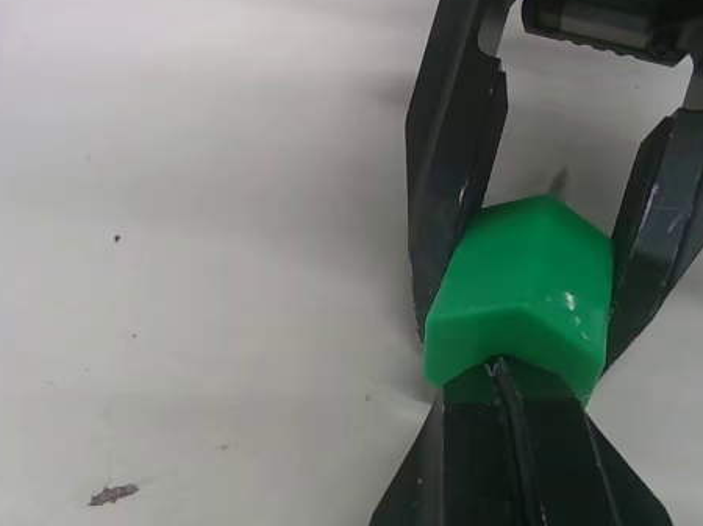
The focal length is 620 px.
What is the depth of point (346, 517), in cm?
10.3
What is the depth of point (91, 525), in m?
0.099
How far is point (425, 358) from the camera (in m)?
0.103
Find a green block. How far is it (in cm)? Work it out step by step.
Location: (525, 287)
Edges: (442, 284), (609, 302)
Apparent span = sqrt((609 - 442)**2 + (302 - 284)**2) = 168 px
Physical span ~ 2.7 cm
Depth = focal length * physical span / apparent span = 620 * 2.7 / 168 = 10.0 cm
